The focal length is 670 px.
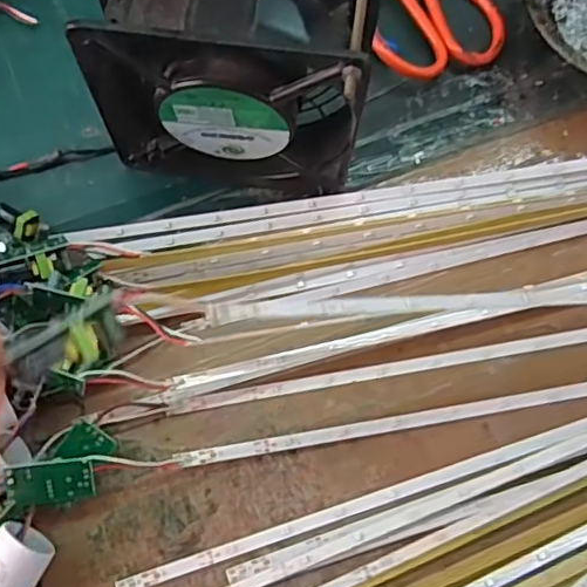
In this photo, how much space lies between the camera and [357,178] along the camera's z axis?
36.3cm

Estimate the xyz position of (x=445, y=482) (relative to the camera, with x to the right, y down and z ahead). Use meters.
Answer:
(0.067, 0.083, 0.315)

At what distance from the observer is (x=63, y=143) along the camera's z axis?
0.361 m

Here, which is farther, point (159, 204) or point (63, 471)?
point (159, 204)

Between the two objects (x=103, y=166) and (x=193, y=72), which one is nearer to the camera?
(x=193, y=72)

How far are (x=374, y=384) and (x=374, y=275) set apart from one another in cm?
5.4

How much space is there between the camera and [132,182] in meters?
0.357

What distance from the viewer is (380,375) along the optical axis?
32.8 centimetres

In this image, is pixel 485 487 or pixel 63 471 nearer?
pixel 63 471

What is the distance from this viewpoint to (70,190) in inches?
13.98

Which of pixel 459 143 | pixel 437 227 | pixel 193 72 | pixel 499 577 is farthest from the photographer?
pixel 459 143

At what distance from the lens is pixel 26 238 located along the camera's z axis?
32.9 centimetres

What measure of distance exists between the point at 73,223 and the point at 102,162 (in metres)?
0.038

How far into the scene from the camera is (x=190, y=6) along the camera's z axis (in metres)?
0.248

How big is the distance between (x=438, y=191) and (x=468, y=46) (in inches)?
4.03

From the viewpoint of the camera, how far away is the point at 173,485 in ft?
1.016

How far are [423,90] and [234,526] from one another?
0.822ft

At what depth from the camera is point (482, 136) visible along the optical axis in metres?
0.372

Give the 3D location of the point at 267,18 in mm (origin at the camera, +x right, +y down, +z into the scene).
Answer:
(-10, -106, 250)

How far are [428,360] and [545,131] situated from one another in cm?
14.6

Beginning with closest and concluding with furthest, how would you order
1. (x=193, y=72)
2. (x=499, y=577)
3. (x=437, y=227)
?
1. (x=193, y=72)
2. (x=499, y=577)
3. (x=437, y=227)

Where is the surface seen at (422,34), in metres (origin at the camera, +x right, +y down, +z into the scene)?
(0.072, -0.148, 0.382)

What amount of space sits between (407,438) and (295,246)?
0.339ft
